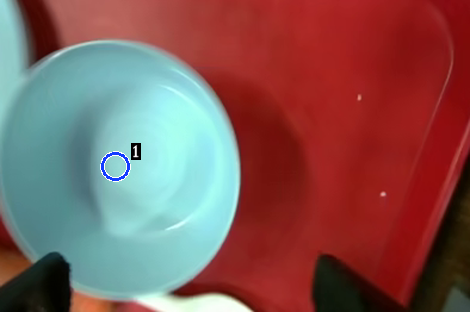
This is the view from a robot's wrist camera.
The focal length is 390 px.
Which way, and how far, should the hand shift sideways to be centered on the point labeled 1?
left: 0.044 metres
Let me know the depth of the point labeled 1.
0.224 metres
